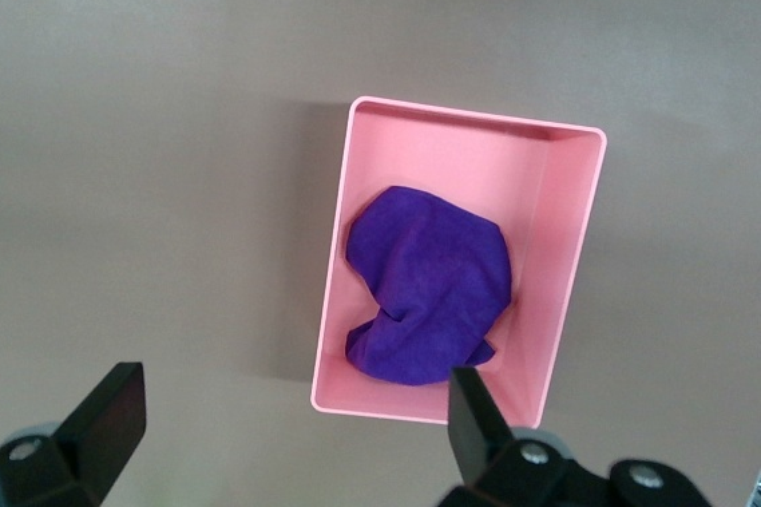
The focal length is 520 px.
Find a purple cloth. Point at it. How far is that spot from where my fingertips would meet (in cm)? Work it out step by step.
Where the fingertips would meet: at (302, 376), depth: about 16.4 cm
Purple cloth: at (429, 258), depth: about 57.3 cm
Forward = object depth - fingertip depth = 57.3 - 16.4 = 40.9 cm
Right of the fingertips: about 11.4 cm
Down from the fingertips: about 1.9 cm
Straight-line distance = sqrt(forward^2 + right^2 + down^2) = sqrt(40.9^2 + 11.4^2 + 1.9^2) = 42.5 cm
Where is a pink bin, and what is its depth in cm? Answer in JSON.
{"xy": [524, 173], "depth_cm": 58.3}
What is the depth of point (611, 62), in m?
0.560
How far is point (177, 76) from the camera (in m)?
0.556
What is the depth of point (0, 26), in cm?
54.2
